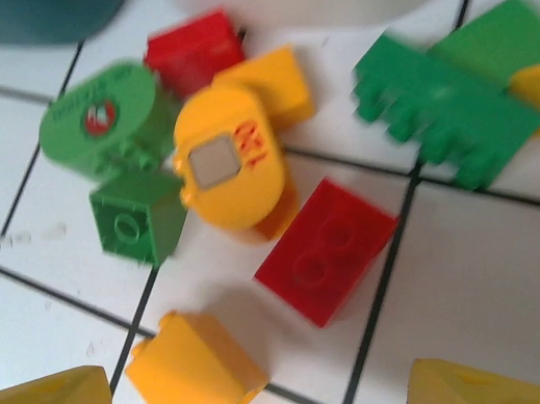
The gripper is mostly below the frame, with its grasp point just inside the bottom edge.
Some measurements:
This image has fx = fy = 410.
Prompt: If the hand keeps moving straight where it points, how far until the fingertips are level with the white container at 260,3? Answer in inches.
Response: 5.3 inches.

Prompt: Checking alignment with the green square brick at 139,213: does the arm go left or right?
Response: Left.

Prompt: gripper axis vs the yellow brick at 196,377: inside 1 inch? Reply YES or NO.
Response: NO.

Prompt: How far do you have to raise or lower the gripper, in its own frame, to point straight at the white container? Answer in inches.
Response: Up 3.3 inches.

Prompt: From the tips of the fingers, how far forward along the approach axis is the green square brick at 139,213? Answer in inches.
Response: 3.8 inches.

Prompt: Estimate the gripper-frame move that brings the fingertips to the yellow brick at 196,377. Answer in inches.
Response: Left 0.8 inches, then down 1.5 inches, then forward 1.5 inches.

